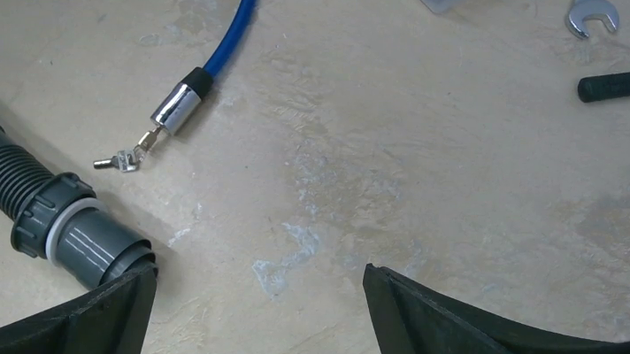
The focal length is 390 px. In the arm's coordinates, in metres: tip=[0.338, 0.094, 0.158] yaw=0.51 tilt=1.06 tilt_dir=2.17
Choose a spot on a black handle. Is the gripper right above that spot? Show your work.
Black handle: pixel (604, 86)
Where the gripper would land: (290, 294)
Offset right in the picture ≈ 0.240 m
Offset up in the picture ≈ 0.143 m
Picture right, in the arm's axes = (cos(yaw), sin(yaw)) = (cos(0.51), sin(0.51)) = (0.873, 0.488)
Picture up, in the arm's axes = (-sin(yaw), cos(yaw)) = (-0.488, 0.873)
Move = offset right * picture right + offset up * picture up = 0.240 * (0.873, 0.488) + 0.143 * (-0.488, 0.873) = (0.140, 0.242) m
New position = tip + move = (0.338, 0.094) + (0.140, 0.242) = (0.478, 0.336) m
Length of the move = sqrt(0.140^2 + 0.242^2) = 0.280 m
Lined up (within 0.02 m)? 0.280 >= 0.02, so no
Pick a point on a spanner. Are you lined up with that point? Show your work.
Spanner: pixel (588, 7)
Where the gripper would land: (290, 294)
Offset right in the picture ≈ 0.249 m
Offset up in the picture ≈ 0.216 m
Picture right, in the arm's axes = (cos(yaw), sin(yaw)) = (cos(0.51), sin(0.51)) = (0.873, 0.488)
Picture up, in the arm's axes = (-sin(yaw), cos(yaw)) = (-0.488, 0.873)
Move = offset right * picture right + offset up * picture up = 0.249 * (0.873, 0.488) + 0.216 * (-0.488, 0.873) = (0.112, 0.310) m
New position = tip + move = (0.338, 0.094) + (0.112, 0.310) = (0.450, 0.404) m
Length of the move = sqrt(0.112^2 + 0.310^2) = 0.330 m
Lined up (within 0.02 m)? 0.330 >= 0.02, so no
